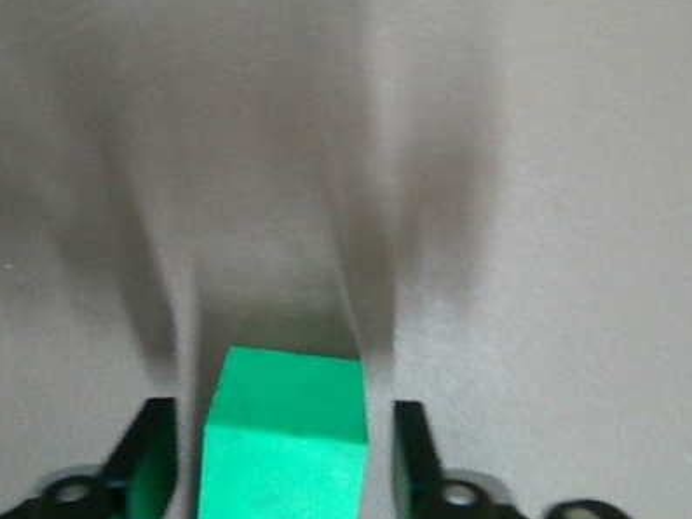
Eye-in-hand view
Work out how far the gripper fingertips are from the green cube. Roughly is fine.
0.04 m

